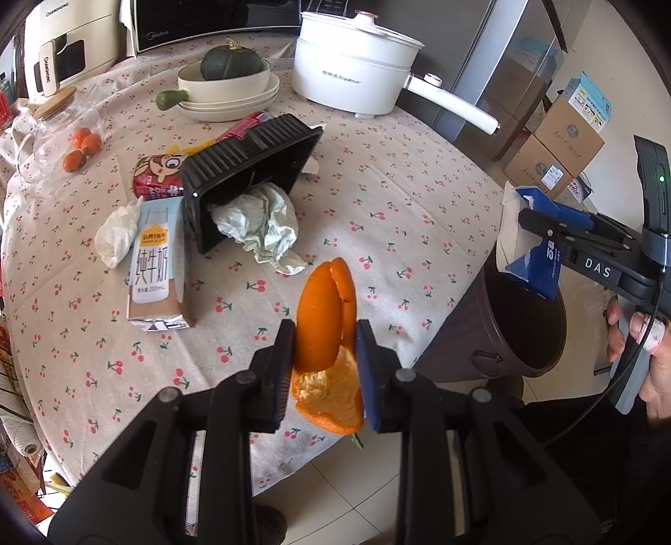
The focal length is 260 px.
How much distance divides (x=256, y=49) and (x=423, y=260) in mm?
556

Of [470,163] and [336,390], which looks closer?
[336,390]

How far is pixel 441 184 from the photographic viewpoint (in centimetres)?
35.3

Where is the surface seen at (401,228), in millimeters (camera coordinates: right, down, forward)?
(86, -40, 279)

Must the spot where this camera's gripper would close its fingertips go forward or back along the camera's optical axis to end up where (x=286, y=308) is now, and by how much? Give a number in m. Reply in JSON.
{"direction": "forward", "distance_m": 0.088}

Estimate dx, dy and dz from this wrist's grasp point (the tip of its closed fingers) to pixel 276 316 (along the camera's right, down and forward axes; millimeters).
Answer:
(-40, 10, 83)

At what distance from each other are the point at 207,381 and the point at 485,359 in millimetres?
354

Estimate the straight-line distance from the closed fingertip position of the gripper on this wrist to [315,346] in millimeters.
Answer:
25

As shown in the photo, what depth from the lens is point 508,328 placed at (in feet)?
1.52

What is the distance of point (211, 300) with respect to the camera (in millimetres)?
207

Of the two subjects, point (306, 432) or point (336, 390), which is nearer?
point (336, 390)

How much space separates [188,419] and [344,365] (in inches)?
2.67

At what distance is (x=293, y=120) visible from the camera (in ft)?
0.58

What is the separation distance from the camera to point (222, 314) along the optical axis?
0.20 meters

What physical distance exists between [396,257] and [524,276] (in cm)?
13.0

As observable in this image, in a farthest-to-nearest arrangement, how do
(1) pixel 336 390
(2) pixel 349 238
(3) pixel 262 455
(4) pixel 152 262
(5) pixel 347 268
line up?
1. (2) pixel 349 238
2. (4) pixel 152 262
3. (3) pixel 262 455
4. (5) pixel 347 268
5. (1) pixel 336 390

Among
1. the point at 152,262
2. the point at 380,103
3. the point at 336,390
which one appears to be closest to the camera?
the point at 336,390

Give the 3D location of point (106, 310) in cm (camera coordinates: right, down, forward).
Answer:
(-20.4, 4.4, 17.4)

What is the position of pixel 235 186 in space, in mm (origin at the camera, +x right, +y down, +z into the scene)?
(-69, -60, 185)

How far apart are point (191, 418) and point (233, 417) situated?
1.8 centimetres

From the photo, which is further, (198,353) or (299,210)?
(299,210)

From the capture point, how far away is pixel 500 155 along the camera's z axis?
1.04 meters

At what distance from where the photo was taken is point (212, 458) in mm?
43

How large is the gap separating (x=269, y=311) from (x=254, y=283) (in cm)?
2.9

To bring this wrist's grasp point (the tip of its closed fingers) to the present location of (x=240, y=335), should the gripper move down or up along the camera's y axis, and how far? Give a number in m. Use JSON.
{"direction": "down", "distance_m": 0.024}

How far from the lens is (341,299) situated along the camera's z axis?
0.12m

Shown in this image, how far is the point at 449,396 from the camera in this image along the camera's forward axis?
7.0 centimetres
